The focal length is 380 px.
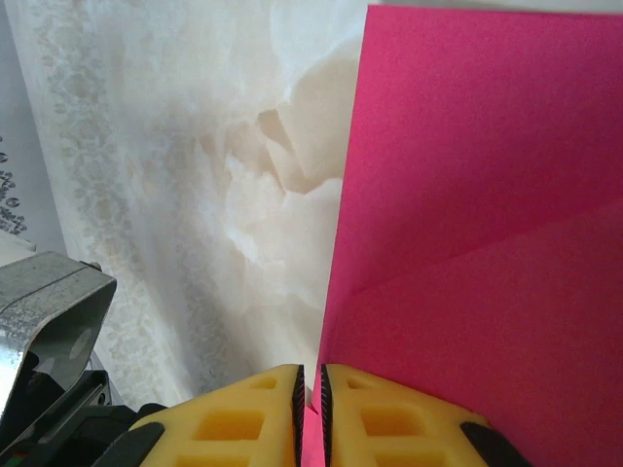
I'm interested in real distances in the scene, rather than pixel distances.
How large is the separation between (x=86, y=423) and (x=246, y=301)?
7.6 cm

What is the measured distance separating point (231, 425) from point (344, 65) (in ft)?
0.232

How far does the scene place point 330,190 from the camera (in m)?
0.084

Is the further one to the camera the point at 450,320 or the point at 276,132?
the point at 276,132

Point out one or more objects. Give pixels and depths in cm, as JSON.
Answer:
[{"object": "paper", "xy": [467, 244], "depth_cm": 6.0}]

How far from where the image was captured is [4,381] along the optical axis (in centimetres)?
9.4

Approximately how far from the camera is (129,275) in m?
0.253

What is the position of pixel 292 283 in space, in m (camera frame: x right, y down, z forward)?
(-0.005, 0.012, 0.104)

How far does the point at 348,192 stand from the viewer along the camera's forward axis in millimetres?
77

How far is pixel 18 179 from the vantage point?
500mm

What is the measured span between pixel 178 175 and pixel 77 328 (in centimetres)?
6.5

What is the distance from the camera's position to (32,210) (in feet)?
1.692

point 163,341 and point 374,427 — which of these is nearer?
point 374,427

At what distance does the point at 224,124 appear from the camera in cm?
11.2

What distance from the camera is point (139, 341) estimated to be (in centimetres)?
27.5

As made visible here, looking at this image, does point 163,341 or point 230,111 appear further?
point 163,341

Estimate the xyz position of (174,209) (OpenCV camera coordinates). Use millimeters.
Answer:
(-57, -12, 160)

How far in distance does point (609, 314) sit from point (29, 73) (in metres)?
0.517
